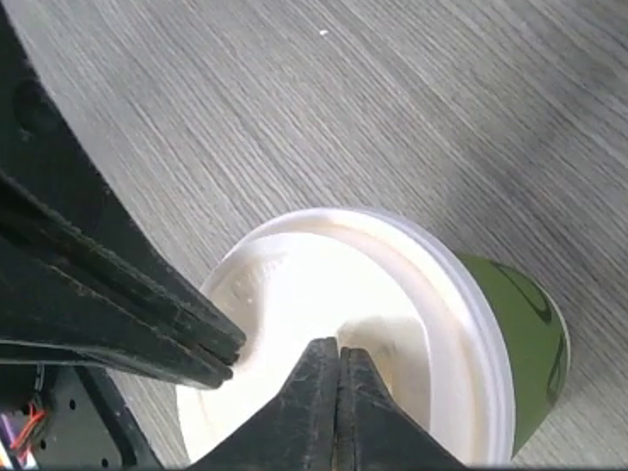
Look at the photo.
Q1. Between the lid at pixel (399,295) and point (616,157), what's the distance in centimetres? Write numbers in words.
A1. Twelve centimetres

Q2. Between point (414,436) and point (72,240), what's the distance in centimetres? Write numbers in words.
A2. Six centimetres

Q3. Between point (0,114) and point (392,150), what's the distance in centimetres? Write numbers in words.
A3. Nineteen centimetres

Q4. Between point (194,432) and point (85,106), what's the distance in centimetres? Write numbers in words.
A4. Twenty-seven centimetres

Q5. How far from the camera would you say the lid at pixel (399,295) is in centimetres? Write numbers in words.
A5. Fourteen centimetres

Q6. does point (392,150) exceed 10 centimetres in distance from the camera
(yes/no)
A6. Yes

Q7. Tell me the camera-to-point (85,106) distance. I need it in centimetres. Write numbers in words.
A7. Thirty-nine centimetres

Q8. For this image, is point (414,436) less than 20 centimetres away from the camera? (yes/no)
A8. Yes

